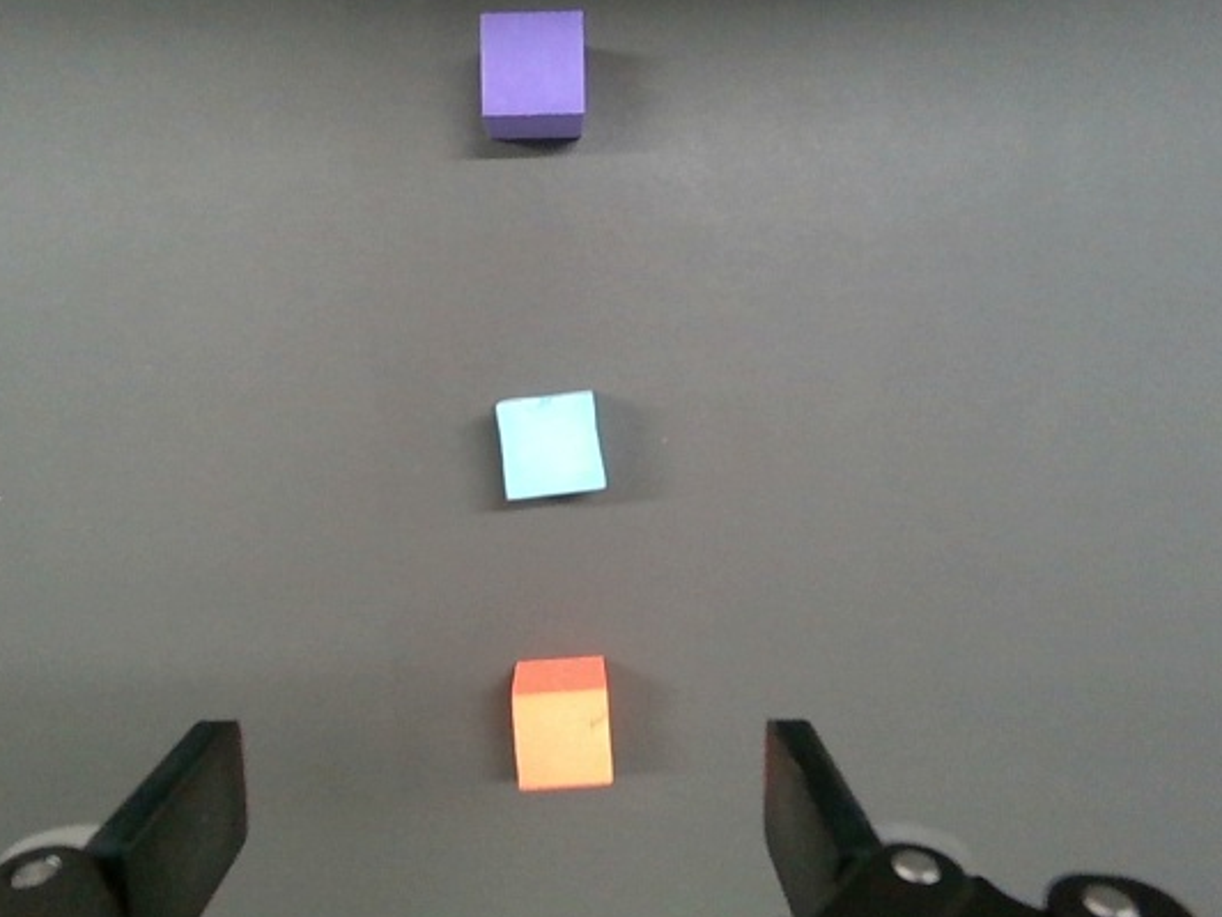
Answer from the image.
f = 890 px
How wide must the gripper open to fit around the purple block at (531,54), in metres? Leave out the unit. 0.062
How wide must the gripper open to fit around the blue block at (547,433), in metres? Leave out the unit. 0.064
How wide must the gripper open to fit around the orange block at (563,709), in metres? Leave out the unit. 0.060
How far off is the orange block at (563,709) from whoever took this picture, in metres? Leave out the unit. 0.565
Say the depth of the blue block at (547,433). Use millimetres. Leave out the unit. 582
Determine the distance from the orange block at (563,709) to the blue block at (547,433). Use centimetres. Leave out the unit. 17.7
